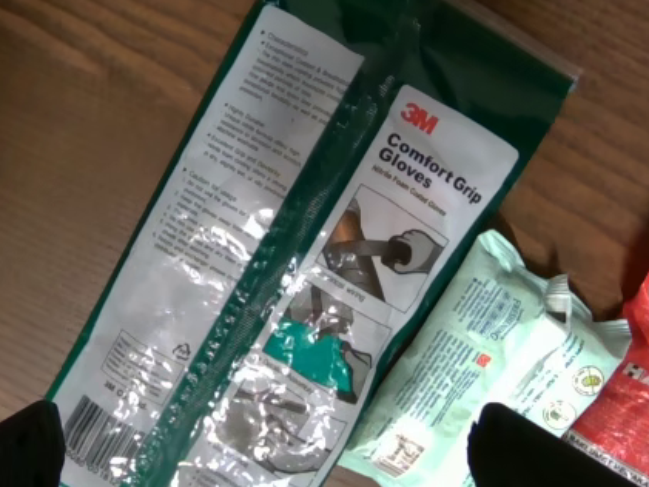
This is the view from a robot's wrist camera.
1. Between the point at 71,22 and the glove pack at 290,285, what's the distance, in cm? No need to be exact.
~16 centimetres.
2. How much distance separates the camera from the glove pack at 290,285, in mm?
~219 millimetres.
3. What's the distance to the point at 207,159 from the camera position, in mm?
~217 millimetres.
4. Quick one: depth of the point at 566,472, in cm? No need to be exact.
~7 centimetres.
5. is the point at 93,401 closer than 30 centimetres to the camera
Yes.
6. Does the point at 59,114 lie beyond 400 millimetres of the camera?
No.
